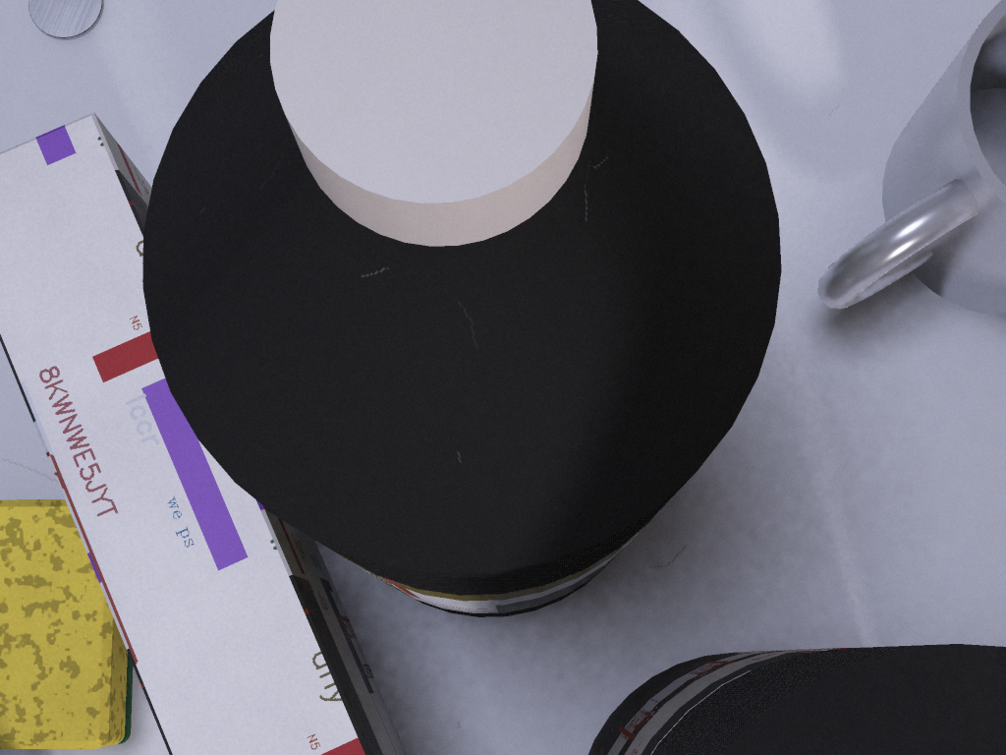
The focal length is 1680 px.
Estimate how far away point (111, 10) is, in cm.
48.2
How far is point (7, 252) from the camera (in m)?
0.375
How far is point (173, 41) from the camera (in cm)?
48.0
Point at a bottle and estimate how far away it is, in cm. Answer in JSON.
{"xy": [463, 282], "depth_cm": 17.7}
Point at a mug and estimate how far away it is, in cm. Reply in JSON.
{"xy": [959, 186], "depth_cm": 39.9}
